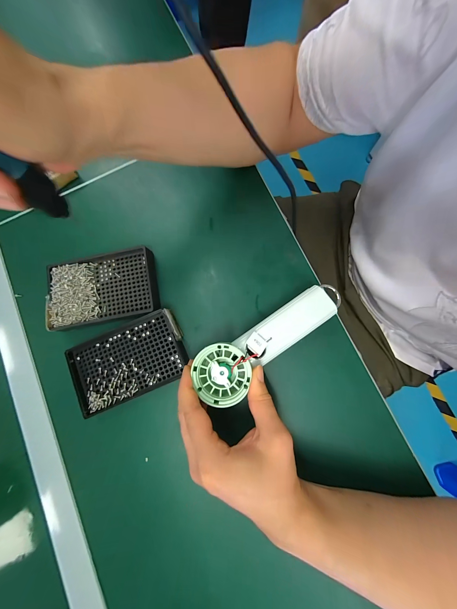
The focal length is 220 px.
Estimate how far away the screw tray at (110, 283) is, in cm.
28.5
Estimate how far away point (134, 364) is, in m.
0.260
